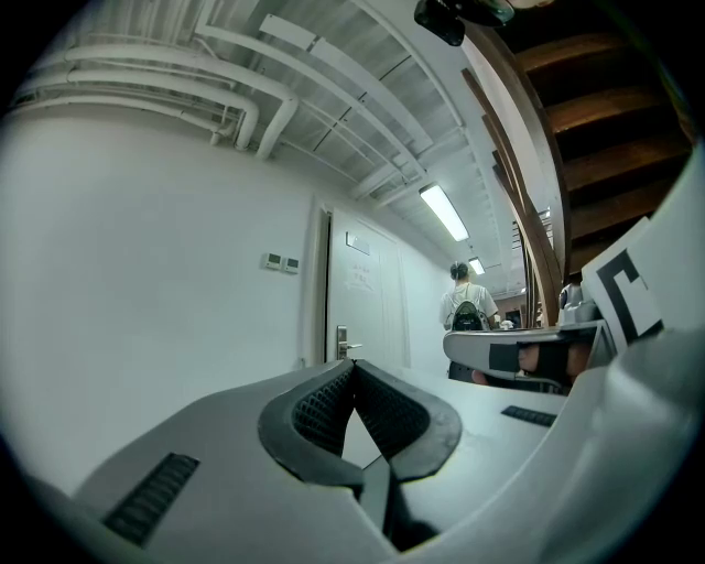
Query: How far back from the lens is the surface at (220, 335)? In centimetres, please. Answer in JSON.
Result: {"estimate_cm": 64.3}
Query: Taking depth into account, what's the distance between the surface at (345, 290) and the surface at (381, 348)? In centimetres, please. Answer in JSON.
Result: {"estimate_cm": 61.3}
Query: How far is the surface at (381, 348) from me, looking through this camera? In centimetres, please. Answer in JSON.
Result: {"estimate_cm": 133.7}
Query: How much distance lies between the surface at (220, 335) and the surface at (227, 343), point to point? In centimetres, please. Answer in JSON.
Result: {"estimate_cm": 4.8}
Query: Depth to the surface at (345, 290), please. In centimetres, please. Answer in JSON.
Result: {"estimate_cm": 116.5}
